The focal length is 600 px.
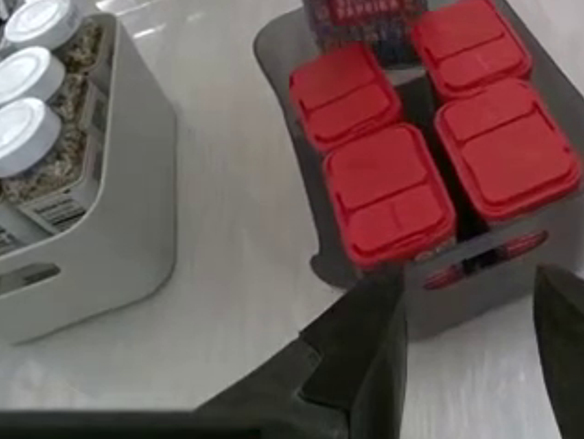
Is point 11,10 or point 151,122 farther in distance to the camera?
point 11,10

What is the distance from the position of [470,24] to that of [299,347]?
0.264m

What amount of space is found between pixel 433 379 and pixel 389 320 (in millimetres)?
231

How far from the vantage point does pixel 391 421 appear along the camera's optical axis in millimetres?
90

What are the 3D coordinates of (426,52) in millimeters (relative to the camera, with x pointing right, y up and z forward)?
(69, 85, 294)

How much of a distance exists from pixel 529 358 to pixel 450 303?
0.166ft

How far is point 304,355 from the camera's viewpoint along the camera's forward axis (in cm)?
7.1

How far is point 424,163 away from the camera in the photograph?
0.839 feet

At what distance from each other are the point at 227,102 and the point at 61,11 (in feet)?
0.411

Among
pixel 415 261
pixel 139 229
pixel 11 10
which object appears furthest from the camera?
pixel 11 10

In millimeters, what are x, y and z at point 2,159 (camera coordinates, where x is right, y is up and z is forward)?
(-142, 31, 331)

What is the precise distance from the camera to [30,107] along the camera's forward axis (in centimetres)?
34.7

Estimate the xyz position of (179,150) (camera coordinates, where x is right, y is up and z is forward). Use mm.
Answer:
(-80, 52, 461)

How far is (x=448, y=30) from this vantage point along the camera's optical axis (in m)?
0.295

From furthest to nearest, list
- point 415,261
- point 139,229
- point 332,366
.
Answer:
point 139,229
point 415,261
point 332,366

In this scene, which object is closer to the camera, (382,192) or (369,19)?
(382,192)

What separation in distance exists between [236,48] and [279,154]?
13.3 cm

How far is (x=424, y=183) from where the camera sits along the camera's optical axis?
0.820 ft

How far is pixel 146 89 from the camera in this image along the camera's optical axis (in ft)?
1.444

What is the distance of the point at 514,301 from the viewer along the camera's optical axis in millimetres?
297

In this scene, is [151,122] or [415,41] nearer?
[415,41]

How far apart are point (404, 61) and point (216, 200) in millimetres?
171

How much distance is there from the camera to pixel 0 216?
370 mm
